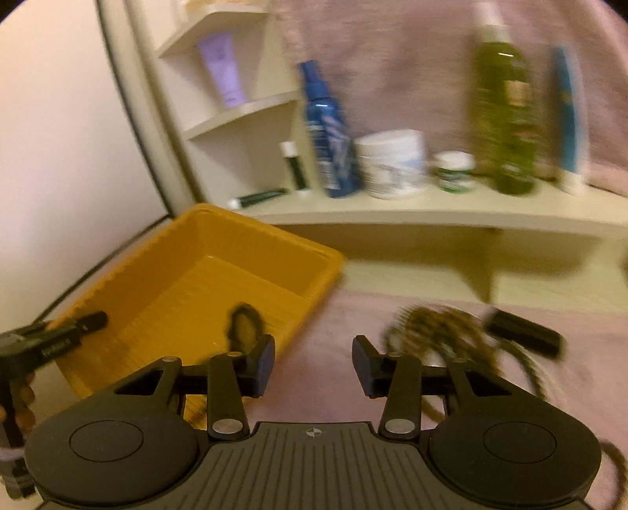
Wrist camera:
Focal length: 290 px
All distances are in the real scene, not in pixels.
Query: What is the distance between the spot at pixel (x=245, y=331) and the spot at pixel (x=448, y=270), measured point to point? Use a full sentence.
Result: The real-world distance between the spot at pixel (x=245, y=331) and the spot at pixel (x=448, y=270) is approximately 0.236m.
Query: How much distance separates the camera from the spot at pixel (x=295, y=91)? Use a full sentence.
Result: The distance between the lens and the spot at pixel (x=295, y=91) is 0.314m.
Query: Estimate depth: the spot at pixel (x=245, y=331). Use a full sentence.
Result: Looking through the camera, the spot at pixel (x=245, y=331) is about 0.292m away.
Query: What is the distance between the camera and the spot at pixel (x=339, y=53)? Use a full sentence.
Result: From the viewpoint of this photo, the spot at pixel (x=339, y=53) is 0.251m away.
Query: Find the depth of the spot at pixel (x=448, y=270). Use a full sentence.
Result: The spot at pixel (x=448, y=270) sits 0.316m from the camera.
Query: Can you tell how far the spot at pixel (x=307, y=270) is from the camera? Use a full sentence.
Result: The camera is separated from the spot at pixel (x=307, y=270) by 0.330m.
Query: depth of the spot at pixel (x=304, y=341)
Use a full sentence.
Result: The scene depth at the spot at pixel (x=304, y=341) is 0.290m.
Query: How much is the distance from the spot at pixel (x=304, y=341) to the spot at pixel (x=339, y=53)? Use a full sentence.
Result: distance from the spot at pixel (x=304, y=341) to the spot at pixel (x=339, y=53) is roughly 0.308m
